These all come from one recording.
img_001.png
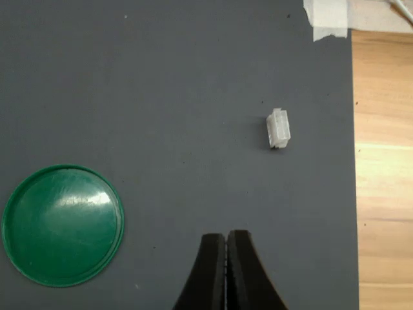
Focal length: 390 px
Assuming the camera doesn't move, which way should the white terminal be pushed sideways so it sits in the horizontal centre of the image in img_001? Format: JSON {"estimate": "left"}
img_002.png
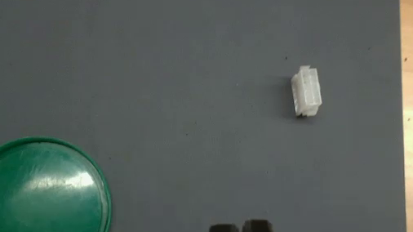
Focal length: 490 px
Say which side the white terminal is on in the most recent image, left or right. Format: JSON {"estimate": "right"}
